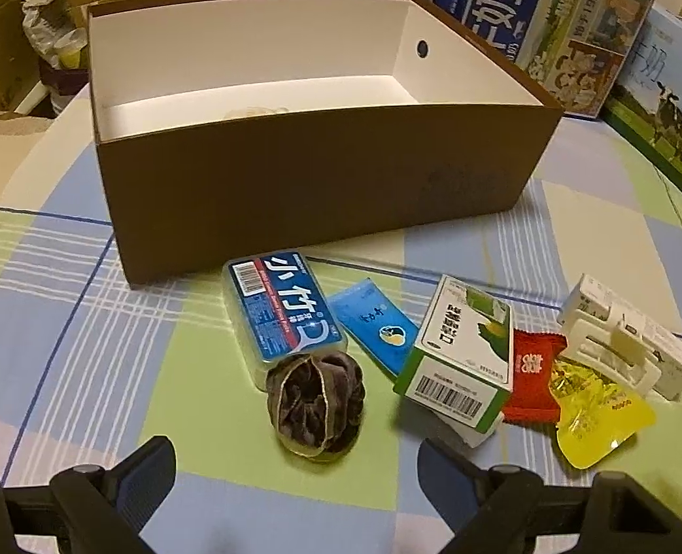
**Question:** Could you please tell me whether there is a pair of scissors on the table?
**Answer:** No, there are no scissors to be seen on the table.

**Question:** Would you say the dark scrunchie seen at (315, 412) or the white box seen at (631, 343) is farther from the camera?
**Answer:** The white box sits farther back.

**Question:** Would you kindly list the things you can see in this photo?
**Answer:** I can see a large open box, a clear plastic case with a blue label, a dark velvety scrunched fabric item, a blue sachet, a green and white box, a red packet, a yellow packet, a white box with a white plastic item by it, and a checked cloth, with some cartons in the background.

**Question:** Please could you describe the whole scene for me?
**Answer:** A large open box, brown outside and white inside, stands on a table covered with a checked cloth in blue, green and cream. In front of it lies a row of small items, including colourful packets, little boxes, a plastic case and a dark piece of gathered fabric. Printed cartons stand in the background, and dark gripper fingers reach in from the bottom edge.

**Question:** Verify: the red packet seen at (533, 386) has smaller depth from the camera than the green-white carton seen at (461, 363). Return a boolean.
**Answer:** false

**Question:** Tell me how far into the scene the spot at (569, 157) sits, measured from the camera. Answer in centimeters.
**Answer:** 52.6cm, roughly.

